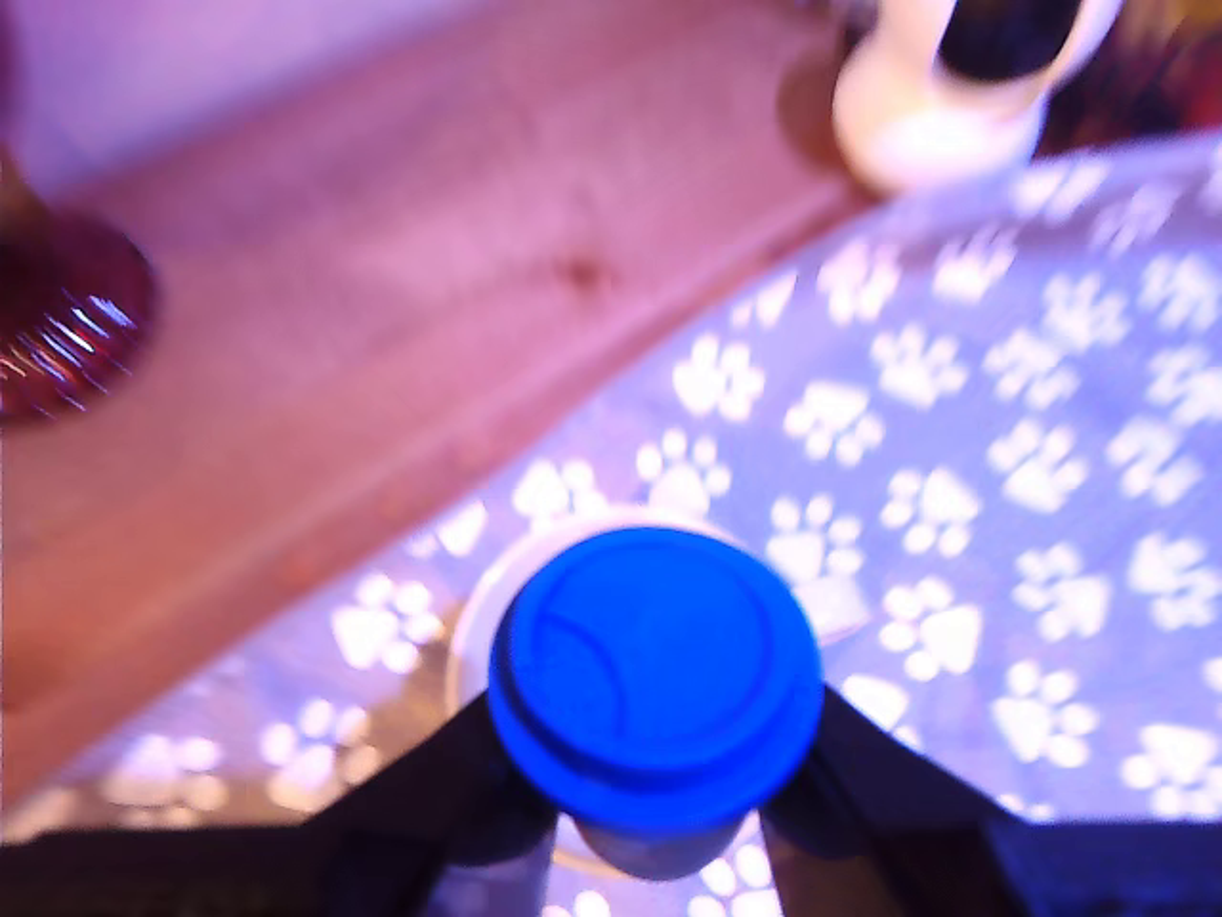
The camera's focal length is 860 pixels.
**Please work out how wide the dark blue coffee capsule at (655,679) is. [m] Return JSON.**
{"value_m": 0.032}

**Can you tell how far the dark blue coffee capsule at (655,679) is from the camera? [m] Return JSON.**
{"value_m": 0.084}

